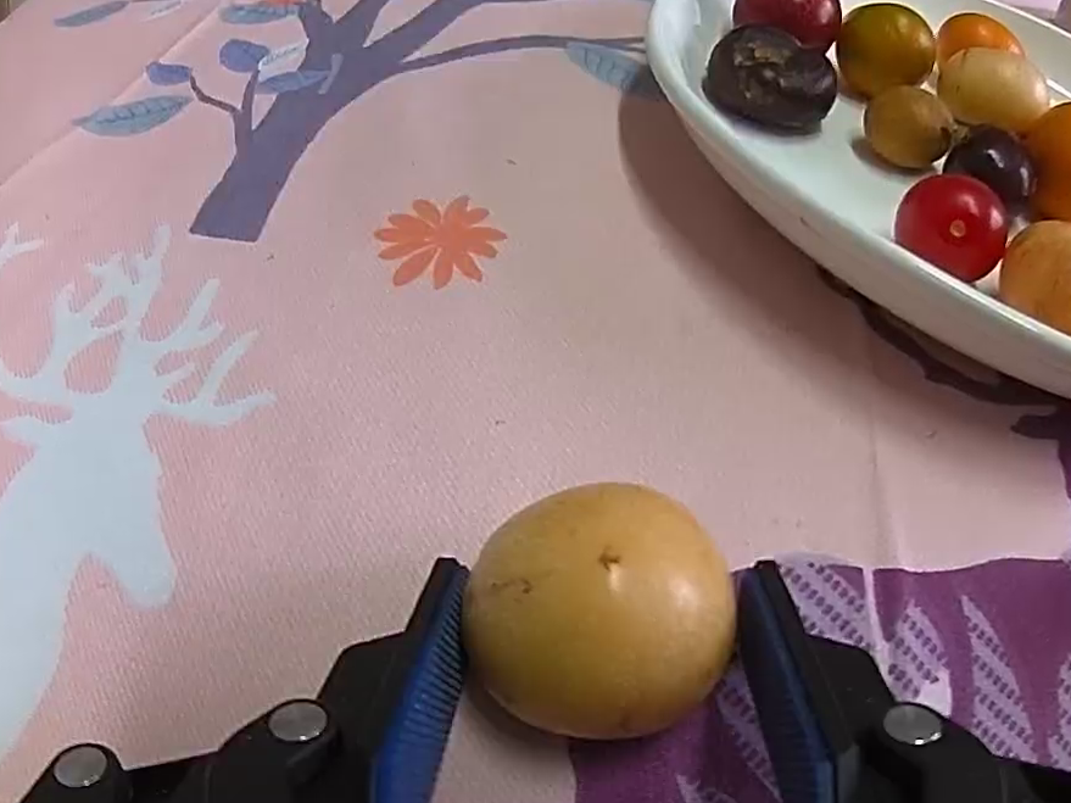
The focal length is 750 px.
[request] Wider than 0.05m? I mean the tan round fruit near (601, 594). Write 1 for yes and 0 for no.
[reply] 0
[request] Given the tan round fruit near (601, 594) and the pink cloth near (316, 235), return the one closer to the camera. Answer in a sentence.
[reply] The closer one is the tan round fruit.
[request] How far does the camera sit from the white oval plate near (803, 198)? Answer in a sentence.
[reply] The white oval plate near (803, 198) sits about 0.149m away.
